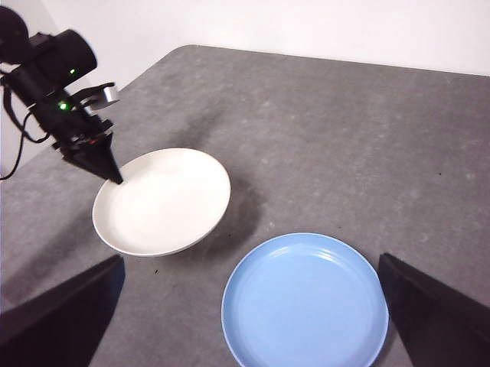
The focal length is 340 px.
* **fingertip aim correction toward the blue plate at (303, 305):** right 6.6 cm / down 23.1 cm
* **the white plate at (171, 200) horizontal side vs hand:** left
* **jaw tips to the white plate at (171, 200) forward along the approach axis:** 35.3 cm
* **the blue plate at (303, 305) axial distance ahead of gripper:** 24.7 cm
